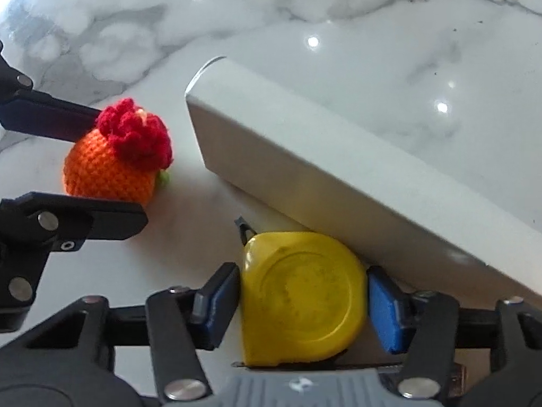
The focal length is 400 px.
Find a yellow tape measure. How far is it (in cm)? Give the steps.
Pixel: (304, 298)
Edges: (304, 230), (304, 363)
Span in pixels = 363 − 230 = 133 px
True span ≈ 4.4 cm
Depth = focal length × true span ÷ span in pixels = 400 × 4.4 ÷ 133 = 13.2 cm
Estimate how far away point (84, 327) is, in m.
0.072
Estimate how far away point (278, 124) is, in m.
0.122
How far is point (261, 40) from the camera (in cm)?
20.2
